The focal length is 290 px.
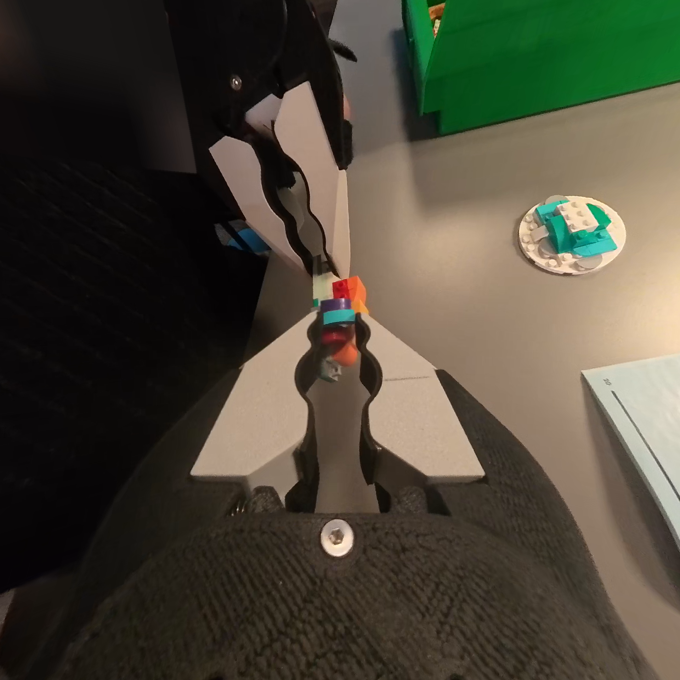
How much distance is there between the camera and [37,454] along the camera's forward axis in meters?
0.13

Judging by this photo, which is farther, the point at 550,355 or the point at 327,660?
the point at 550,355

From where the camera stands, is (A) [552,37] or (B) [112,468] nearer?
(B) [112,468]

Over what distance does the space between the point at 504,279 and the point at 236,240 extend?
68.4 cm

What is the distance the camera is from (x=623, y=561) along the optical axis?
0.15 m

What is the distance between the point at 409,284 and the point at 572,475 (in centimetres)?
15.6

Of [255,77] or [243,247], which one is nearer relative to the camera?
[255,77]

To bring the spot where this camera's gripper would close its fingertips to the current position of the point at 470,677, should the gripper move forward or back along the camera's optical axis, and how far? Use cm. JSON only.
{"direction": "back", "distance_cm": 11.6}

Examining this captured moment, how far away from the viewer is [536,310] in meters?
0.20

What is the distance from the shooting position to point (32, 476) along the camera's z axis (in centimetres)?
13.0

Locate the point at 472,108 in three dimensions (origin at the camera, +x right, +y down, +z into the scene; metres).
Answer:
(0.109, -0.191, 0.235)

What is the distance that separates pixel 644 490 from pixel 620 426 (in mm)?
34

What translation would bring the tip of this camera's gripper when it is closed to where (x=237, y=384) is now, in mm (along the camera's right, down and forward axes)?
(-32, 28, -64)

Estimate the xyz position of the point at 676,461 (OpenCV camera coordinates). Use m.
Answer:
(0.174, 0.063, 0.147)

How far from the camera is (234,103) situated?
147 millimetres

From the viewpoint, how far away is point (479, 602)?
43 millimetres

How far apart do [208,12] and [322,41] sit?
53 mm

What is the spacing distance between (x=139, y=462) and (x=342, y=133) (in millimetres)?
214

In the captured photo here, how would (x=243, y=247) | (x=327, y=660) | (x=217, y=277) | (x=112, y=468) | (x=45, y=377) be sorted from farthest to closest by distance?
(x=243, y=247) → (x=217, y=277) → (x=112, y=468) → (x=45, y=377) → (x=327, y=660)

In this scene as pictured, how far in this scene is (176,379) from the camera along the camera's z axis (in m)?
0.19

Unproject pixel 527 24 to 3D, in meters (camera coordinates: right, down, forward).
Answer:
(0.120, -0.202, 0.183)

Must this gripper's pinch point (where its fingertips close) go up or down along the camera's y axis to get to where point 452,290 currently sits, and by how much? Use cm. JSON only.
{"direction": "up", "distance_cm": 2.3}

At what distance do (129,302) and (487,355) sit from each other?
0.747 feet

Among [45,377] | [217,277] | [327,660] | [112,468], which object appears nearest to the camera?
[327,660]

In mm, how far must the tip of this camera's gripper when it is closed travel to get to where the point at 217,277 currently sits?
137

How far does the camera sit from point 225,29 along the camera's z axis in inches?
5.14

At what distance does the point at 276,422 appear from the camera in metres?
0.08
